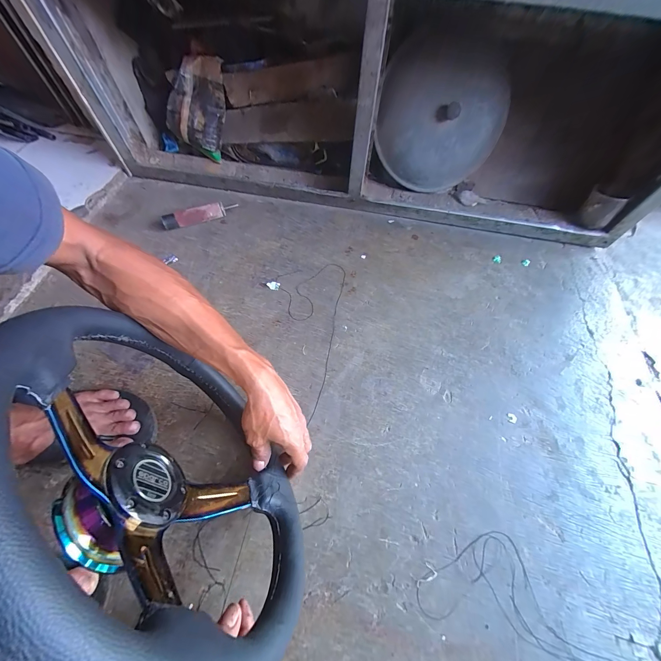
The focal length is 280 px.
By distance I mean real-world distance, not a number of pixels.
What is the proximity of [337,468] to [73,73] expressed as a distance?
879 millimetres

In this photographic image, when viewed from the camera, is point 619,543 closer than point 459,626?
No

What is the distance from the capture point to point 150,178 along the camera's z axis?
2.321 ft

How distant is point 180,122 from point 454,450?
88.6 centimetres

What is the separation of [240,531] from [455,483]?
1.045 feet

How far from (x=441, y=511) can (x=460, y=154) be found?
71.7 cm

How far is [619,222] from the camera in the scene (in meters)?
0.61

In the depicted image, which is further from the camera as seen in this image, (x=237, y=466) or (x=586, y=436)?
(x=586, y=436)

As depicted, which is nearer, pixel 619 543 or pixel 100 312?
pixel 100 312

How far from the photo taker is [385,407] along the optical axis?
474 mm

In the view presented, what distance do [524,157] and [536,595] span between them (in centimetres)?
78.9

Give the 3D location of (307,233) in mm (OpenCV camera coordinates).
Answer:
(-54, -230, 655)

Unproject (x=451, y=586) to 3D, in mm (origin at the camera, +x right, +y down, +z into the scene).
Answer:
(160, 336, 366)

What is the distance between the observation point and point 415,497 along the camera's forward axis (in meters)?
0.41

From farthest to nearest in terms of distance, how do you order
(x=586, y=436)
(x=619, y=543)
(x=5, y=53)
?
1. (x=5, y=53)
2. (x=586, y=436)
3. (x=619, y=543)

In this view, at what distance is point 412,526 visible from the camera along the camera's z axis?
396mm

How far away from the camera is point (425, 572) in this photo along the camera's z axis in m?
0.37

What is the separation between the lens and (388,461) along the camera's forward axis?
17.12 inches

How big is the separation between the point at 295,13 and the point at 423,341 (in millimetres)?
742

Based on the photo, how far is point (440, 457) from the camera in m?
0.44

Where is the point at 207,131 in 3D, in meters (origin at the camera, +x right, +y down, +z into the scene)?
(-0.290, -0.469, 0.654)

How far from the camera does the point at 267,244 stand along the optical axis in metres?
0.63

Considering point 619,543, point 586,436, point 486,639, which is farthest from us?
point 586,436
